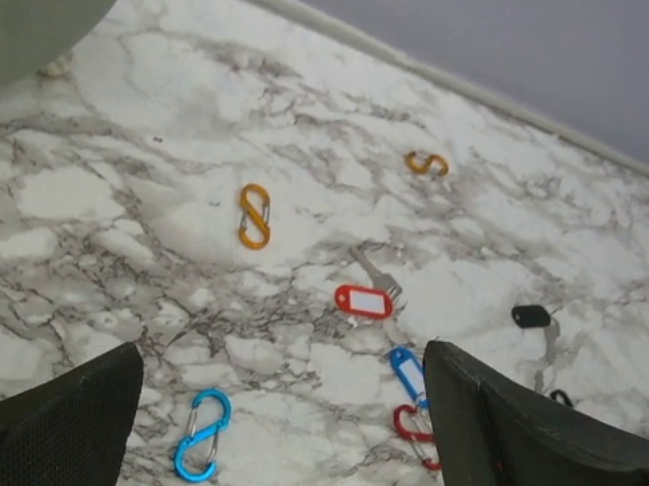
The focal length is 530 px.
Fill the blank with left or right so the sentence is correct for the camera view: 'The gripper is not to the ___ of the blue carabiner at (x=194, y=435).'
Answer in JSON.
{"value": "left"}
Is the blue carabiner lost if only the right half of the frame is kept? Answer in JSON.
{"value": "yes"}
